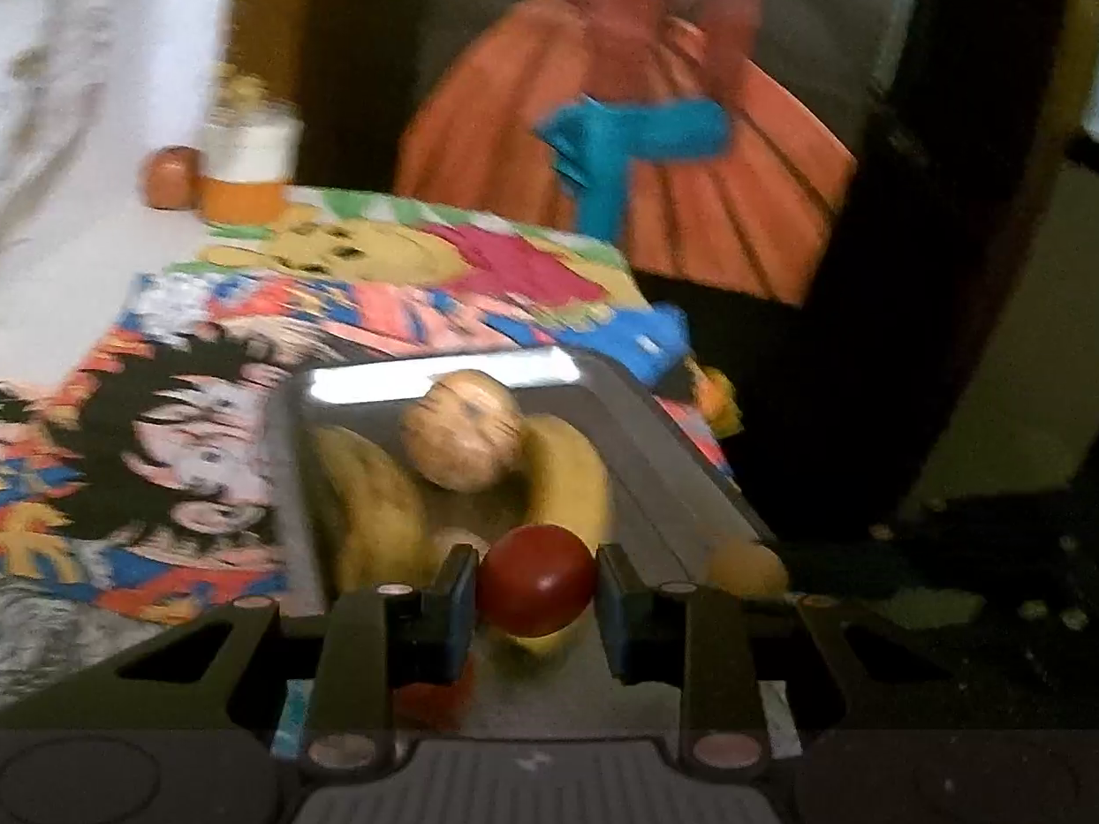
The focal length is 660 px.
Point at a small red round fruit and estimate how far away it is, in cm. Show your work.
Position in the image: (536, 581)
Opposite edges: (536, 525), (536, 637)
Apparent size = 637 - 525 = 112 px
Physical size ~ 2.4 cm
Depth = focal length * physical size / apparent size = 660 * 2.4 / 112 = 14.1 cm
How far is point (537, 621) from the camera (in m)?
0.133
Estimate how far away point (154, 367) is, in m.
0.324
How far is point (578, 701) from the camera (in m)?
0.211
